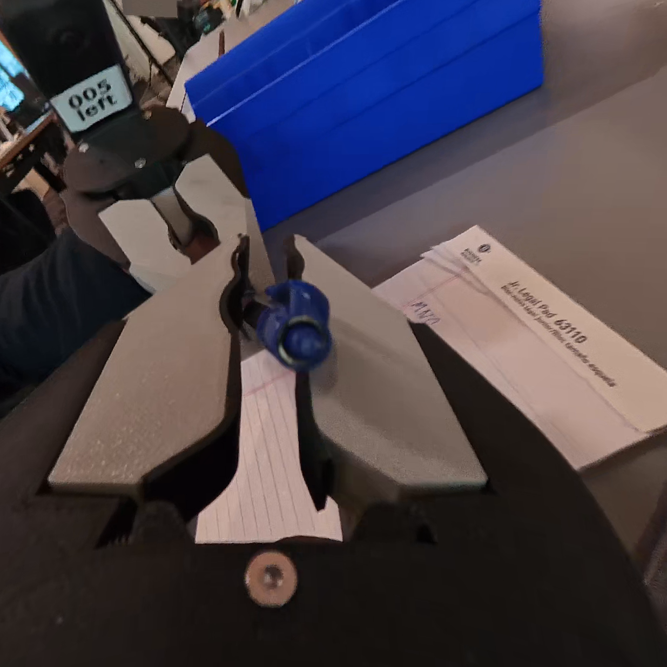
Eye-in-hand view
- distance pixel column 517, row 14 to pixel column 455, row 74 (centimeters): 4.5
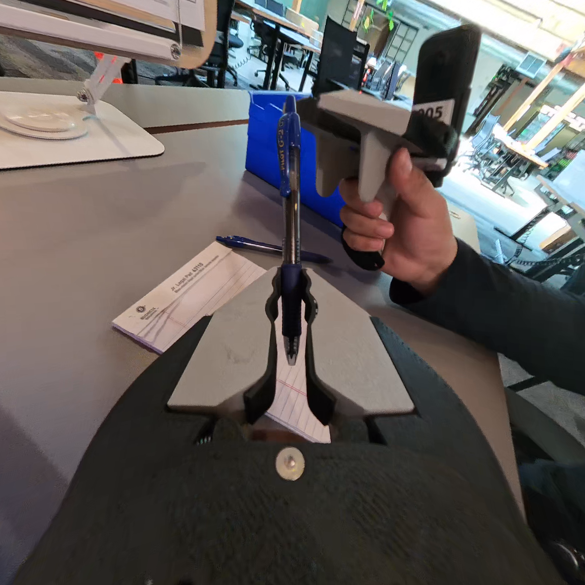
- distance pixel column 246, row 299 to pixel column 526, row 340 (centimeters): 35.1
